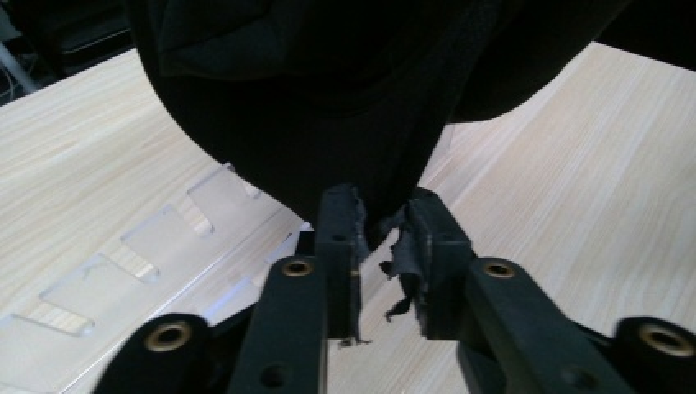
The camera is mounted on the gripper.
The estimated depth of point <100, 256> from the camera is 6.6 in.
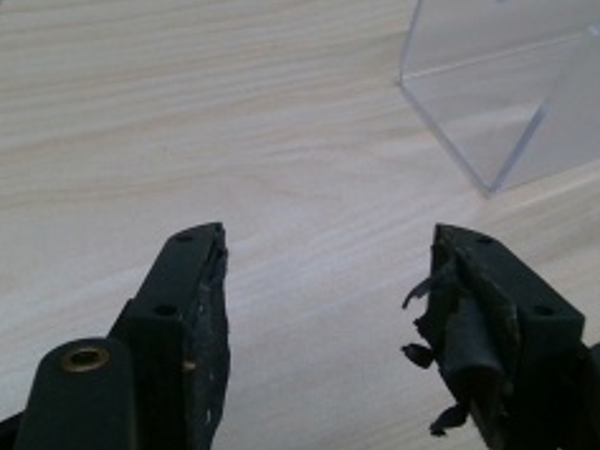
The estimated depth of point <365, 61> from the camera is 9.3 in.
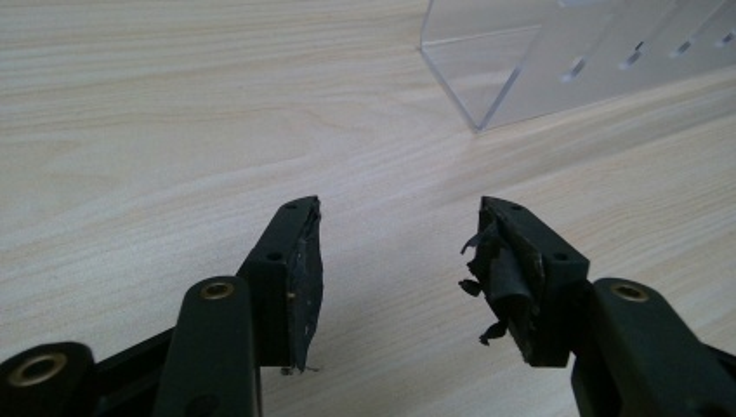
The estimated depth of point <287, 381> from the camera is 4.7 in.
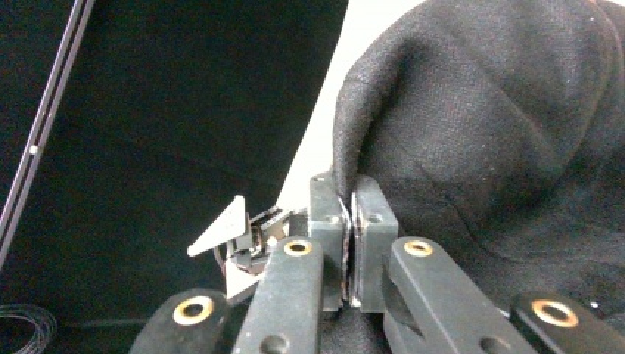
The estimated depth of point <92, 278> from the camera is 46.3 in.
